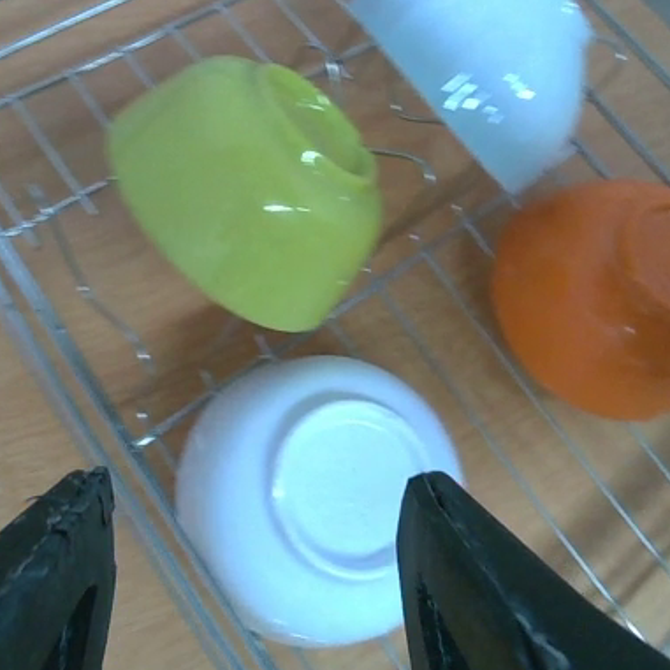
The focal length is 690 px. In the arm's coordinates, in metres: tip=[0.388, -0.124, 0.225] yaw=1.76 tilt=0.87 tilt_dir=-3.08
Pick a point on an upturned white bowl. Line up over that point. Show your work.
Upturned white bowl: pixel (317, 491)
Spot straight below the gripper: (185, 541)
Error right in the image ≈ 0.042 m
Error up in the image ≈ 0.015 m
Image right, in the arm's axes = (cos(yaw), sin(yaw)) = (cos(1.76), sin(1.76)) = (-0.188, 0.982)
Image up, in the arm's axes = (-sin(yaw), cos(yaw)) = (-0.982, -0.188)
Move = error right × image right + error up × image up = 0.042 × (-0.188, 0.982) + 0.015 × (-0.982, -0.188) = (-0.023, 0.038) m
Target = tip + move = (0.388, -0.124) + (-0.023, 0.038) = (0.365, -0.086) m
Length of the move = √((-0.023)² + 0.038²) = 0.044 m
Lined up to begin with (within 0.02 m)? 0.044 ≥ 0.02, so no
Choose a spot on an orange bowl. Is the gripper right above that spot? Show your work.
Orange bowl: pixel (619, 298)
Spot straight below the gripper: (185, 541)
Error right in the image ≈ 0.170 m
Error up in the image ≈ 0.094 m
Image right, in the arm's axes = (cos(yaw), sin(yaw)) = (cos(1.76), sin(1.76)) = (-0.188, 0.982)
Image up, in the arm's axes = (-sin(yaw), cos(yaw)) = (-0.982, -0.188)
Move = error right × image right + error up × image up = 0.170 × (-0.188, 0.982) + 0.094 × (-0.982, -0.188) = (-0.124, 0.149) m
Target = tip + move = (0.388, -0.124) + (-0.124, 0.149) = (0.264, 0.025) m
Length of the move = √((-0.124)² + 0.149²) = 0.194 m
Lined up (within 0.02 m)? 0.194 ≥ 0.02, so no
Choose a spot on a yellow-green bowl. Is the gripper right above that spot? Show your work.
Yellow-green bowl: pixel (245, 187)
Spot straight below the gripper: (185, 541)
Error right in the image ≈ 0.009 m
Error up in the image ≈ 0.105 m
Image right, in the arm's axes = (cos(yaw), sin(yaw)) = (cos(1.76), sin(1.76)) = (-0.188, 0.982)
Image up, in the arm's axes = (-sin(yaw), cos(yaw)) = (-0.982, -0.188)
Move = error right × image right + error up × image up = 0.009 × (-0.188, 0.982) + 0.105 × (-0.982, -0.188) = (-0.105, -0.011) m
Target = tip + move = (0.388, -0.124) + (-0.105, -0.011) = (0.283, -0.135) m
Length of the move = √((-0.105)² + (-0.011)²) = 0.106 m
Lined up (within 0.02 m)? 0.106 ≥ 0.02, so no
